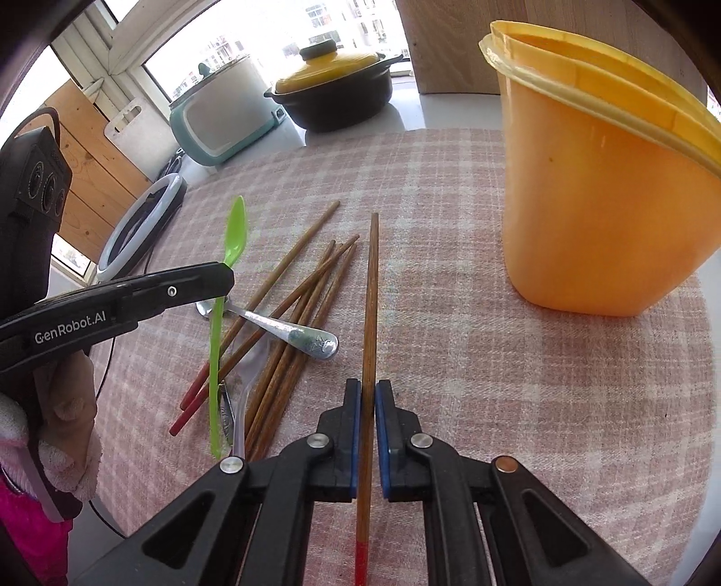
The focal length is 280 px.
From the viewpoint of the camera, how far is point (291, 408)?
0.170 meters

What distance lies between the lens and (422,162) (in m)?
0.231

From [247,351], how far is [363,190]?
0.169 meters

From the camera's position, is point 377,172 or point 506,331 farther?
point 377,172

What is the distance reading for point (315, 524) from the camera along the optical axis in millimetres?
132

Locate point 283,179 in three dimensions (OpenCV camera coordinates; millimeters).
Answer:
(-91, -154, 282)

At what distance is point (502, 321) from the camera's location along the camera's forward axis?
153mm

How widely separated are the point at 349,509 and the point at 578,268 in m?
0.176

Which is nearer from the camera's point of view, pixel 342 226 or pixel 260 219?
pixel 342 226

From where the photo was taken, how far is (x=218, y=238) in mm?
274

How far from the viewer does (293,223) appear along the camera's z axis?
0.242m

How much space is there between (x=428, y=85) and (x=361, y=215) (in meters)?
0.276

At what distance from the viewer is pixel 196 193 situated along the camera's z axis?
35.5 centimetres

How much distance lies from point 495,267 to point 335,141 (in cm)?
25.0

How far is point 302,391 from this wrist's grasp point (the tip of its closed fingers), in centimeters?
6.1

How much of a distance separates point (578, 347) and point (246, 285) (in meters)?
0.257

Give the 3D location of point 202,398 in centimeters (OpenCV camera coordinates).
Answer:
(-12.3, 6.5, 18.0)

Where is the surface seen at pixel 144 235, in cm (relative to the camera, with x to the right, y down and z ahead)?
(-33.5, -11.9, 31.5)

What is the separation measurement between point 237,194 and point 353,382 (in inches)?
11.91

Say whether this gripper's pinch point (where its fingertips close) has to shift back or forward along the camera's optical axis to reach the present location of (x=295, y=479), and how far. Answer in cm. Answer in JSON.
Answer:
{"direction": "back", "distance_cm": 6.8}

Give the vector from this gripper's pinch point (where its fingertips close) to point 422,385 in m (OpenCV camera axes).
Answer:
(0.033, 0.005, 0.024)

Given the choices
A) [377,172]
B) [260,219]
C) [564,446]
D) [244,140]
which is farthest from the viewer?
[244,140]

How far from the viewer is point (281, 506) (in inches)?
2.02

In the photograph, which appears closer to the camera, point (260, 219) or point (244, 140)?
point (260, 219)

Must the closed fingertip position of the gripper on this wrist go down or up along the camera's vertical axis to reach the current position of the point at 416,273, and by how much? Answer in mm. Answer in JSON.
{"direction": "up", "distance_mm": 64}

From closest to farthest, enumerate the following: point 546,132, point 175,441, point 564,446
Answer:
1. point 546,132
2. point 564,446
3. point 175,441

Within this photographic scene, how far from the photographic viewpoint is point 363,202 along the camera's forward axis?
0.743 feet
